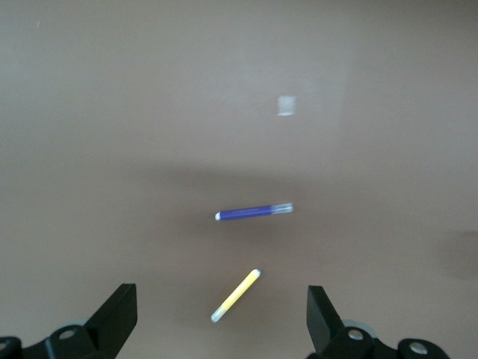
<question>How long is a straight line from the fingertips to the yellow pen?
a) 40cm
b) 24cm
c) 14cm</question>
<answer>a</answer>
